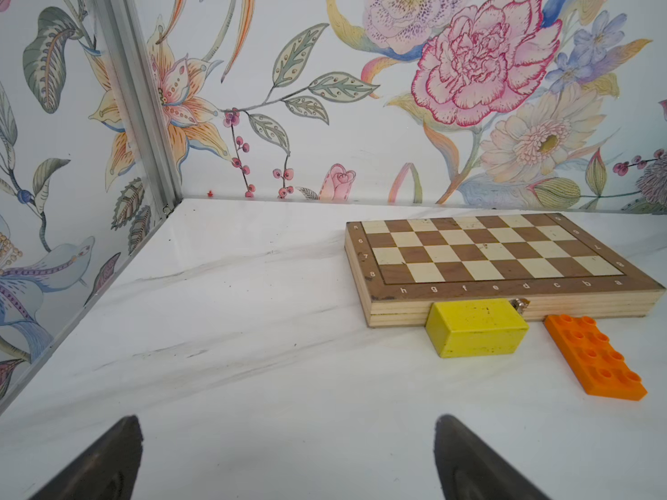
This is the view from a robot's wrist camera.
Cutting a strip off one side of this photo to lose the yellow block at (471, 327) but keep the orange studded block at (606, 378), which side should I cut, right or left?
Left.
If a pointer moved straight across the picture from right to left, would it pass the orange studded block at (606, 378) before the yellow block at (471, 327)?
Yes.
